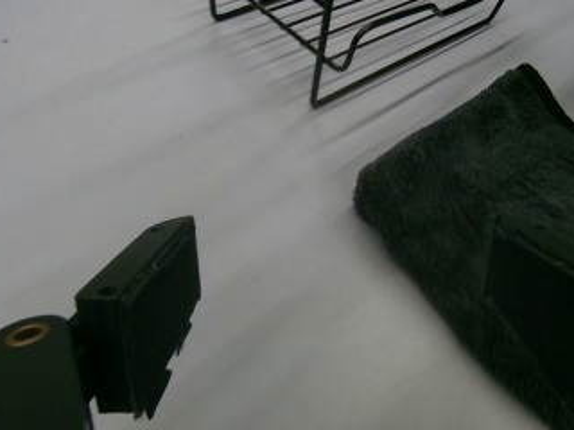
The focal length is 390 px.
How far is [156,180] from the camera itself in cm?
19.7

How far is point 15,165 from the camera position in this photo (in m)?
0.194

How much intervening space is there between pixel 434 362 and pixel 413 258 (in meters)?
0.045

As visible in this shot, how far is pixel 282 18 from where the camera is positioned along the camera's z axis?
28.5cm

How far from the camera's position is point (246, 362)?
0.503 feet

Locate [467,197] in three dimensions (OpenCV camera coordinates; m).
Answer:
(0.087, -0.008, 0.184)

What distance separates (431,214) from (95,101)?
0.628 ft

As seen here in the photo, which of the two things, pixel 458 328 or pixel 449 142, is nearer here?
pixel 458 328

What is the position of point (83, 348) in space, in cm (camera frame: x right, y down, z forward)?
(-3.4, 2.3, 6.6)

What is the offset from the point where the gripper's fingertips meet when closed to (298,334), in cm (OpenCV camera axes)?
(-0.9, 4.2, 4.8)

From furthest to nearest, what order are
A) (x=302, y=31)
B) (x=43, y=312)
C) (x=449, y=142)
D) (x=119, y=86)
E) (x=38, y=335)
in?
(x=302, y=31) > (x=119, y=86) > (x=449, y=142) > (x=43, y=312) > (x=38, y=335)

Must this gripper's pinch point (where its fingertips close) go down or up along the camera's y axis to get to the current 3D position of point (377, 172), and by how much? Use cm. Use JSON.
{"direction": "up", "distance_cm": 2.8}

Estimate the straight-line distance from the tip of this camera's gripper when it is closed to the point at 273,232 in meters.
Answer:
0.076

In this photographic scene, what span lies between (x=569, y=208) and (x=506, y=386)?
94 millimetres

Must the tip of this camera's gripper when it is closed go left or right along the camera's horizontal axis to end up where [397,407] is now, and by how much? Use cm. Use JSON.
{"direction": "right", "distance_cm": 2.9}

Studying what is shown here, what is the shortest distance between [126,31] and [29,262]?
0.168 m

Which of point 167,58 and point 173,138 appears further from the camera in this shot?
point 167,58

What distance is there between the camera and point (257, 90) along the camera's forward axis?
23.9 cm

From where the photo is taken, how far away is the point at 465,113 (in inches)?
8.13

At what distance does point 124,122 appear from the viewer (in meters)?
0.216

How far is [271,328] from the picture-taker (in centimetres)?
16.1

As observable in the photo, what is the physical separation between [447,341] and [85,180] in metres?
0.184

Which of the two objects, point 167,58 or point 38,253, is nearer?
point 38,253

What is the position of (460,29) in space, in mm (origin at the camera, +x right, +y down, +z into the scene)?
(138, -148, 303)

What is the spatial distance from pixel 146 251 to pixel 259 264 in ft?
0.325

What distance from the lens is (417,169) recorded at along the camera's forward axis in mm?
189

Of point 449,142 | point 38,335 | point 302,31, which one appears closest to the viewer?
point 38,335
